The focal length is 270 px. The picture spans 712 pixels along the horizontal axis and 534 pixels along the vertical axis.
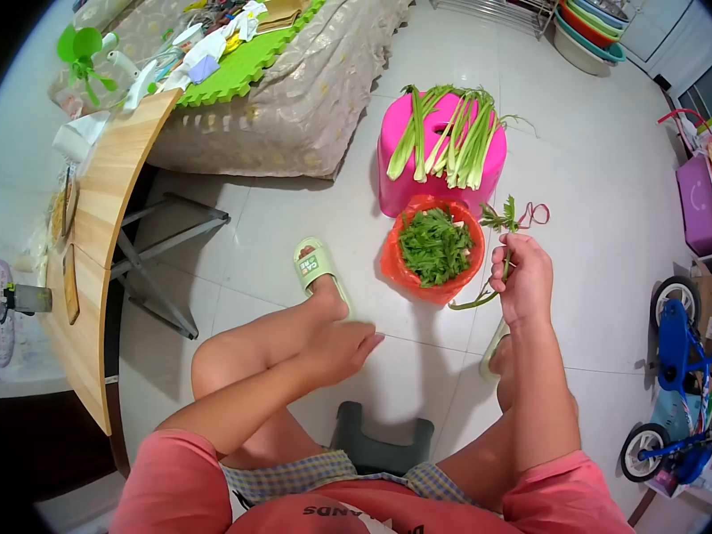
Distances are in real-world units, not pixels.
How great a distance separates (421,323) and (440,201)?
0.35 m

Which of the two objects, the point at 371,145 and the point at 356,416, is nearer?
the point at 356,416

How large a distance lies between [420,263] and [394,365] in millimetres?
359

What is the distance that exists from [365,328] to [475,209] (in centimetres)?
45.1

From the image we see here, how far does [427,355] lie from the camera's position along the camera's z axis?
29.16 inches

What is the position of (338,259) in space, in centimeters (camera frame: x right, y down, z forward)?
(-5.2, -2.1, 80.3)

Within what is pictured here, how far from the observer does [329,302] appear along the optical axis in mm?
672

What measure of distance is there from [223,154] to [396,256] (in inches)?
23.10

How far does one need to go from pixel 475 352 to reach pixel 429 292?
0.940ft

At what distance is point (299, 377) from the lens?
0.982 feet

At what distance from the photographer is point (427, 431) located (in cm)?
66.5

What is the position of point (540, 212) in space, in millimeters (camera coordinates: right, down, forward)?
(598, -180, 732)

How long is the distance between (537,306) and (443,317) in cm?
53.3

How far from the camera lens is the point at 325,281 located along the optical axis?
70.9 centimetres

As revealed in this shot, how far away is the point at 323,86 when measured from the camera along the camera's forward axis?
19.48 inches

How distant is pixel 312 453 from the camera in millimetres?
388

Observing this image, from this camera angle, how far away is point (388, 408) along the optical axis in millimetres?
745

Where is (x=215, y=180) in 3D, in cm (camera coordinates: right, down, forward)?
(-52.0, -31.3, 87.0)

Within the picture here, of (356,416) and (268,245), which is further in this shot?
(268,245)

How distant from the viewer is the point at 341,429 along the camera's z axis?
63.7 centimetres
